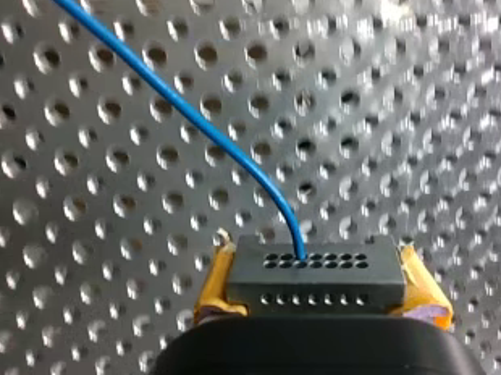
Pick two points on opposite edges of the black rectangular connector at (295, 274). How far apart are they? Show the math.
Physical size ~ 4.1 cm
Edges: (228, 274), (403, 274)
Size in the image = 403 - 228 = 175 px
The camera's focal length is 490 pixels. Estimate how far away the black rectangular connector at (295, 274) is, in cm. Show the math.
Distance from the camera = focal length * physical size / size in the image = 490 * 4.1 / 175 = 11.5 cm
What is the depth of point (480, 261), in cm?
25.6
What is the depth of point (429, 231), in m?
0.24
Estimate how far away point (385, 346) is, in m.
0.08
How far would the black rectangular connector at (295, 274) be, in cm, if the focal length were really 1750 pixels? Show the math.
Distance from the camera = focal length * physical size / size in the image = 1750 * 4.1 / 175 = 41.0 cm
